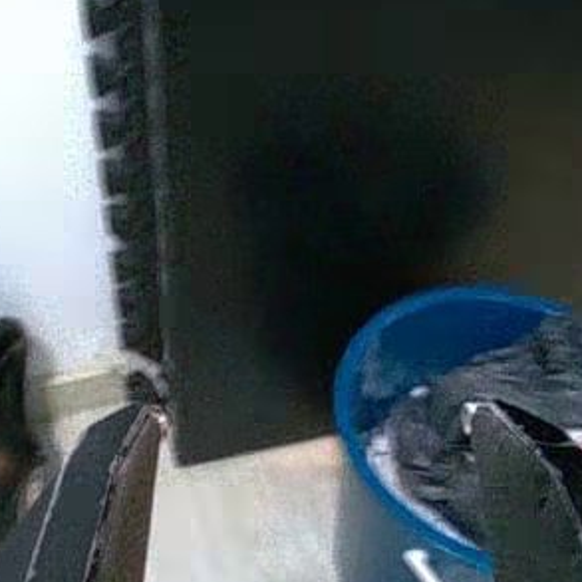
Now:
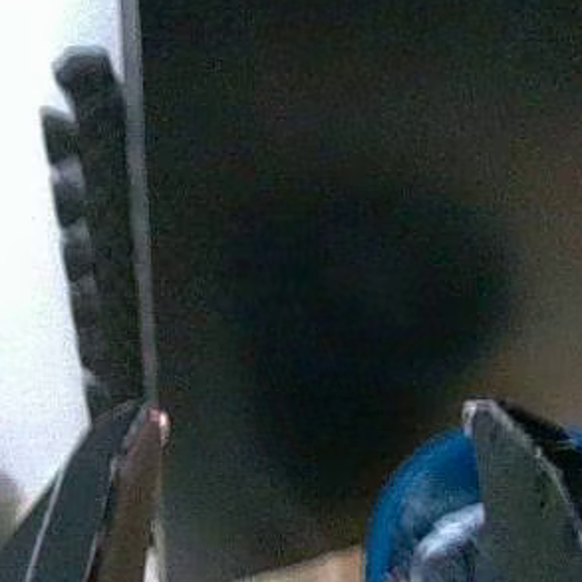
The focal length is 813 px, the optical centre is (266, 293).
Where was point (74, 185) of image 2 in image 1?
[107, 60]
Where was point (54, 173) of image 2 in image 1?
[90, 48]
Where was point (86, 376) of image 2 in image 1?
[114, 241]
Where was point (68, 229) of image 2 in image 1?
[101, 99]
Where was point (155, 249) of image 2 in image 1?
[160, 79]
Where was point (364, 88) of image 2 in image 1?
out of view
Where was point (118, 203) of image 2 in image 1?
[137, 73]
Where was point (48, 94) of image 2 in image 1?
out of view
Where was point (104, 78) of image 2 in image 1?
out of view
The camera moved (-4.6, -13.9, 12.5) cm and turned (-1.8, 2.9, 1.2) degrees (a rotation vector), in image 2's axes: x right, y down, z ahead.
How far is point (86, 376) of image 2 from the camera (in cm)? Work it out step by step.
Same point in image 1: (114, 241)
Lens distortion: small
Without the rotation = (114, 241) rotated by (1.8, -2.9, -1.2) degrees = (69, 218)
Shift in y = 218 − 376 = -158 px
Pixels from centre = 218 − 293 = -75 px
Depth = (focal length × move down − pixels from centre × move ahead) / shift = (813 × (-13.9) − (-75) × 12.5) / (-158) = (-11300.7 − (-937.5)) / (-158) = -10363.2 / (-158) = 65.6 cm
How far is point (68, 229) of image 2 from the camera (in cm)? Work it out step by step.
Same point in image 1: (101, 99)
Lens distortion: small
Without the rotation = (101, 99) rotated by (1.8, -2.9, -1.2) degrees = (52, 73)
Shift in y = 73 − 229 = -156 px
Pixels from centre = 73 − 293 = -220 px
Depth = (focal length × move down − pixels from centre × move ahead) / shift = (813 × (-13.9) − (-220) × 12.5) / (-156) = (-11300.7 − (-2750)) / (-156) = -8550.7 / (-156) = 54.8 cm
